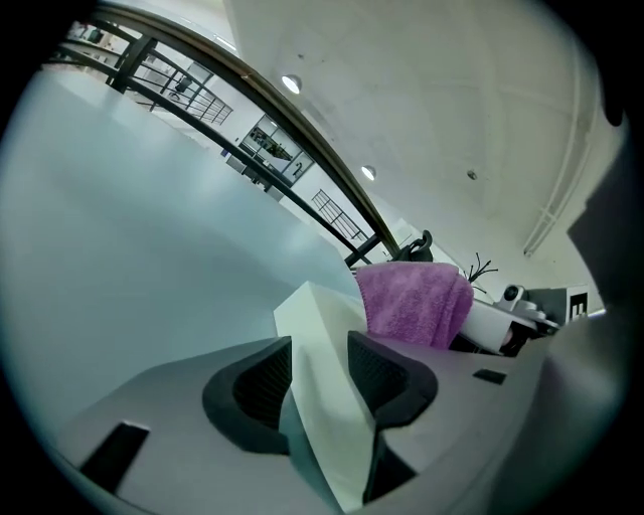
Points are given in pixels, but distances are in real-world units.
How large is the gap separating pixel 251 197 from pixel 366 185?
5.921 meters

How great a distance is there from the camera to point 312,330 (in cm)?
12.4

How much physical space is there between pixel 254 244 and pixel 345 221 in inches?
227.88

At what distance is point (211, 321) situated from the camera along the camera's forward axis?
0.112 m

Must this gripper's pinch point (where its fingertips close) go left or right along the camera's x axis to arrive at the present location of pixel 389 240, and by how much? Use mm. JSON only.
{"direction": "right", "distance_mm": 426}

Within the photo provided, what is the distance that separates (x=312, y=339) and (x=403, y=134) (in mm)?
4609

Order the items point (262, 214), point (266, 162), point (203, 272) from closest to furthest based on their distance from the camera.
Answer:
point (203, 272) < point (262, 214) < point (266, 162)

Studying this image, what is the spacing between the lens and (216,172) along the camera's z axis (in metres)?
0.278

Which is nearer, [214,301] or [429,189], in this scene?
[214,301]

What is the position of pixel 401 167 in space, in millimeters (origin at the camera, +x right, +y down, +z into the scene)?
(2354, -2627, 3781)

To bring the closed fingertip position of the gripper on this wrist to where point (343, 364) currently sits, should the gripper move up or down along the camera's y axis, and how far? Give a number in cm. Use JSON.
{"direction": "down", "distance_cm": 3.0}

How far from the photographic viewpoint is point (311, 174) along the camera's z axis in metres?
6.184

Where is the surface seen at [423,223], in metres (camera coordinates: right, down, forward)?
(2.911, -0.949, 3.845)

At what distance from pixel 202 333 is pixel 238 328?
35mm

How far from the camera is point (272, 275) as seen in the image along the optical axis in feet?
0.724

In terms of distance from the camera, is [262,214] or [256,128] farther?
[256,128]

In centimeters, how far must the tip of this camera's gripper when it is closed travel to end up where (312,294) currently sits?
3.7

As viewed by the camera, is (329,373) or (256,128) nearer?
(329,373)

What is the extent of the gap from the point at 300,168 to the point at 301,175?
318 mm

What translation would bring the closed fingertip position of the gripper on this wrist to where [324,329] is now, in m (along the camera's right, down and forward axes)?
(-0.006, 0.007, 0.009)

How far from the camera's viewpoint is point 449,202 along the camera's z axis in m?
3.033

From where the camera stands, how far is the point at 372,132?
352.1 centimetres

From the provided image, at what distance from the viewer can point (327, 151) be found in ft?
1.575

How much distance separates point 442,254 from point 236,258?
5036 millimetres

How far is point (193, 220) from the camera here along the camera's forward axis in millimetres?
158

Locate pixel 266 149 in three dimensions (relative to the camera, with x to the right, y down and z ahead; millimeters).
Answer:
(-2310, -4480, 5347)

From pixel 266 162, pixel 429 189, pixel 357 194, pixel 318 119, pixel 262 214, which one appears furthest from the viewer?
pixel 266 162
